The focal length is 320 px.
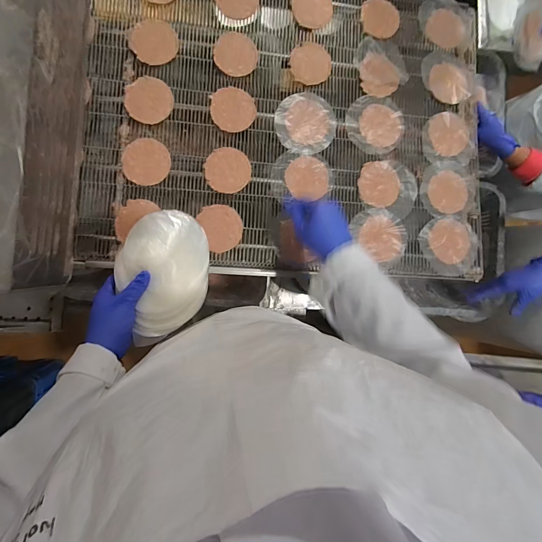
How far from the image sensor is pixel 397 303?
16.96 inches

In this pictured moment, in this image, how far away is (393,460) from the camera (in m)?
0.150

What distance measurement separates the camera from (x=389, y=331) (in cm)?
42.1

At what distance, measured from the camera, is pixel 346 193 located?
62.6 centimetres

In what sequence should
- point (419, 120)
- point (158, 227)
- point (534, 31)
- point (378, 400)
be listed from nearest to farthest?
1. point (378, 400)
2. point (158, 227)
3. point (419, 120)
4. point (534, 31)

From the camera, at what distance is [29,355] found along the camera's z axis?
1.502 meters

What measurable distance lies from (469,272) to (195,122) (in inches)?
24.75

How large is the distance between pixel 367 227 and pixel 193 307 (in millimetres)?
373

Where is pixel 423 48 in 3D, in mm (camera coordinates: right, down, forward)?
(329, -486, 666)

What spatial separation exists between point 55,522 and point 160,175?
1.658 feet

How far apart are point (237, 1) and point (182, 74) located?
0.191 metres

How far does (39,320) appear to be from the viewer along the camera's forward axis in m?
0.797

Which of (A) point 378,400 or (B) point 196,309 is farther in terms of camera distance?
(B) point 196,309

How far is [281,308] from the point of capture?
3.611 ft

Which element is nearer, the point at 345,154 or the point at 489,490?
the point at 489,490

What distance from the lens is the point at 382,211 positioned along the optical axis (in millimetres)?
633

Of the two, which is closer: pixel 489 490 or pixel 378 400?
pixel 489 490

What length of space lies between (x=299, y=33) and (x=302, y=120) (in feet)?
0.598

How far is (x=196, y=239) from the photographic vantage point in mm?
466

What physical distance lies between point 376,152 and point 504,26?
77.5 centimetres

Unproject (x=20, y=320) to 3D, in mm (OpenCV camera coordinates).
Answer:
(-641, 123, 775)

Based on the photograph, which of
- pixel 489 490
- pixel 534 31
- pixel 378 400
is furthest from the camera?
pixel 534 31

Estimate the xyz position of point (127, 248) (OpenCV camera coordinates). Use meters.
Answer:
(-0.211, -0.035, 0.447)
